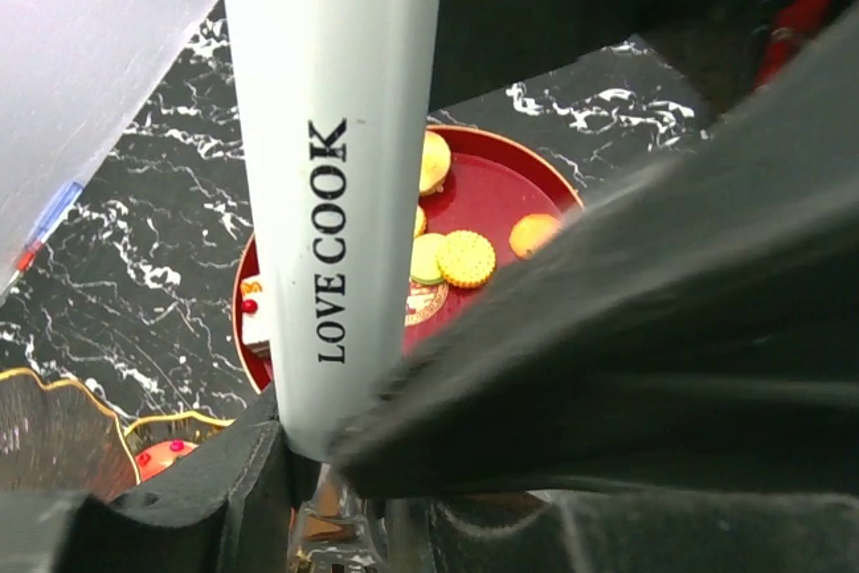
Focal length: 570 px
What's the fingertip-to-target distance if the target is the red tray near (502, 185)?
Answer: About 400 mm.
